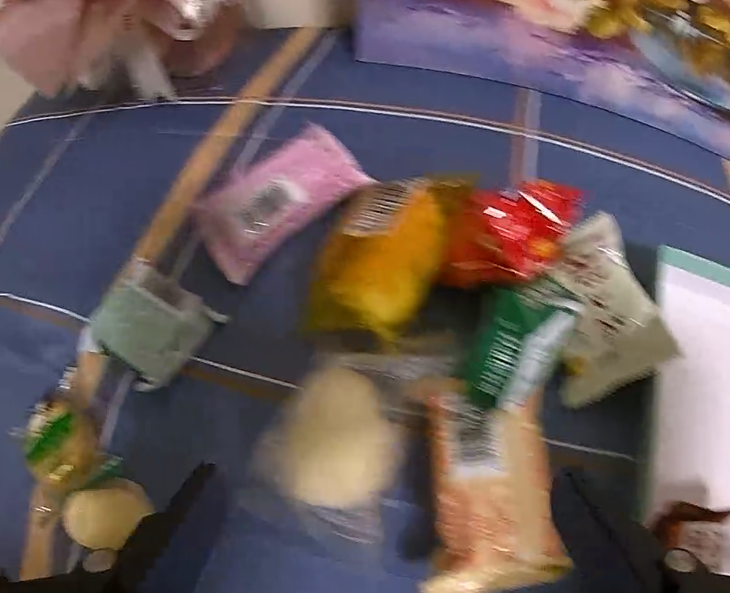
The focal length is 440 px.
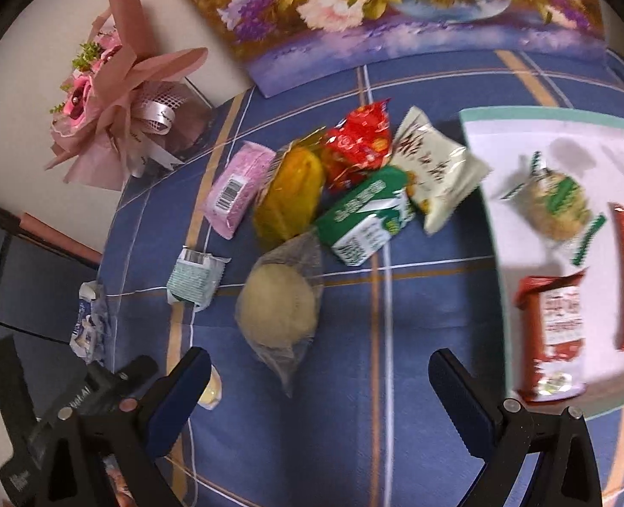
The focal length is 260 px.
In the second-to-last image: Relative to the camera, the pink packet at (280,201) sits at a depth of 23.4 cm.
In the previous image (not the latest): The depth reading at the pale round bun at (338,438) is 15.2 cm.
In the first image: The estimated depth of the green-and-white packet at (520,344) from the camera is 15.6 cm.
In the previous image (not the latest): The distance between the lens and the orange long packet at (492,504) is 14.8 cm.
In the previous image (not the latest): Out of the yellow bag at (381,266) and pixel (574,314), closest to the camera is pixel (574,314).
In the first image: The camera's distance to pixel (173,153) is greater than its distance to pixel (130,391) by 9.7 cm.
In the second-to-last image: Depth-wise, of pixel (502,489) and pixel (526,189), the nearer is pixel (502,489).
